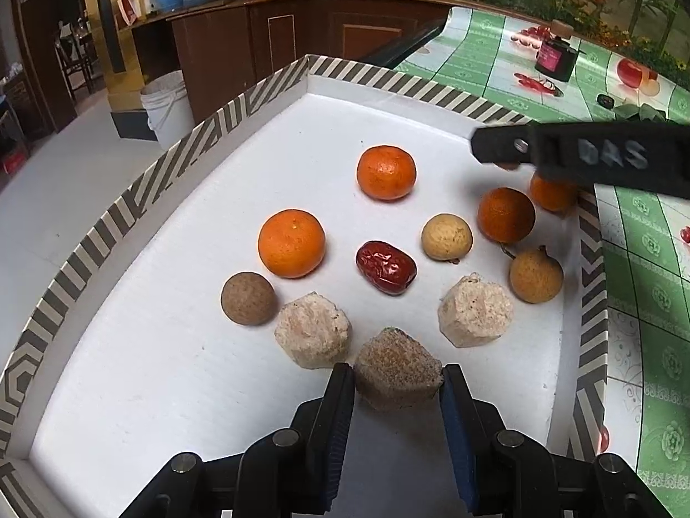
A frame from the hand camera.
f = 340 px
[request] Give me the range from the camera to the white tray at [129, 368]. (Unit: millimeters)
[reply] Its depth is about 115 millimeters.
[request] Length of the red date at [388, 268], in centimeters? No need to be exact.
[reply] My estimate is 3 centimeters.
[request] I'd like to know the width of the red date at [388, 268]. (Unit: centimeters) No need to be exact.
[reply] Something like 2 centimeters.
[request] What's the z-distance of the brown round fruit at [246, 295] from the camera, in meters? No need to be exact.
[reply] Estimated at 0.13 meters.
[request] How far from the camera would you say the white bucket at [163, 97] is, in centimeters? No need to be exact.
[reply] Roughly 115 centimeters from the viewpoint.
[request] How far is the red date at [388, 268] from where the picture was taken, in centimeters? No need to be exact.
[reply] Estimated at 15 centimeters.
